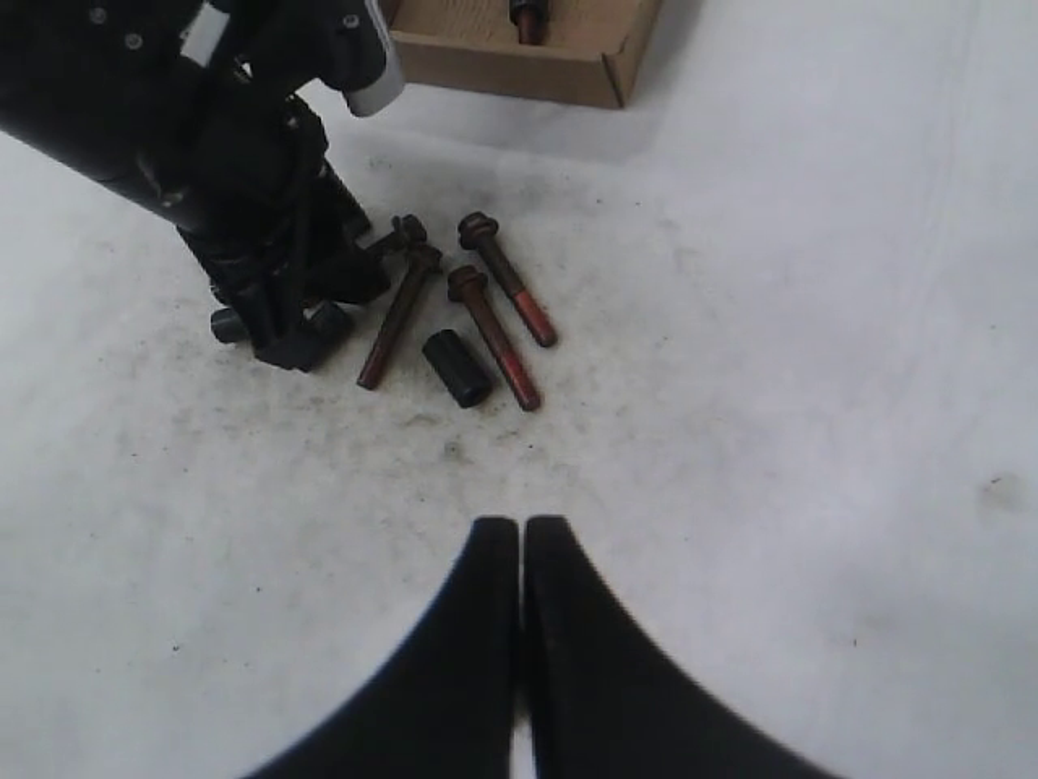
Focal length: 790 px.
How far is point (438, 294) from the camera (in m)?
0.382
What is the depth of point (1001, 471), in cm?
28.7
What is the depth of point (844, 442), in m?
0.307
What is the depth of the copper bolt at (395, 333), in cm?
37.4
